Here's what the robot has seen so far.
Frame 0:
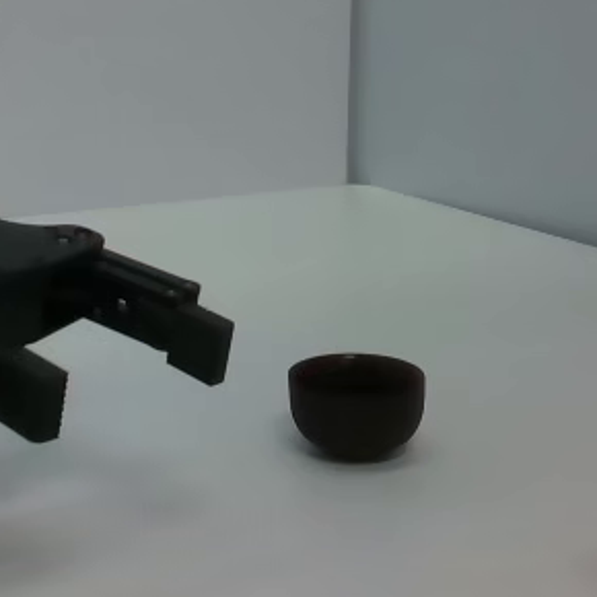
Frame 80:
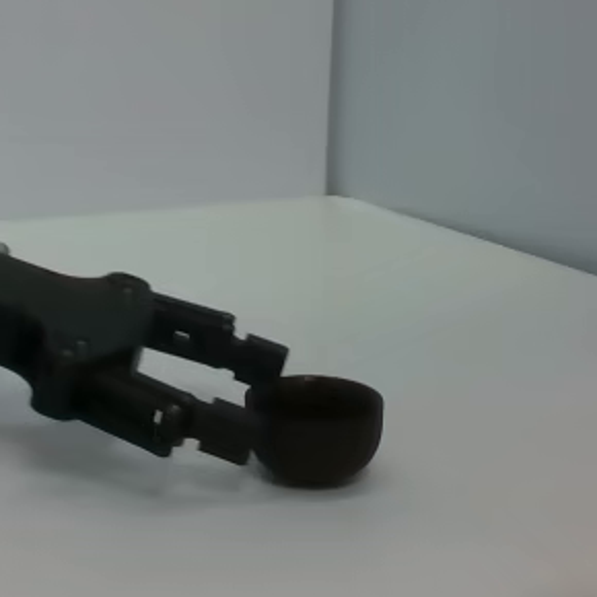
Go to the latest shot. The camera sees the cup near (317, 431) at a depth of 44cm.
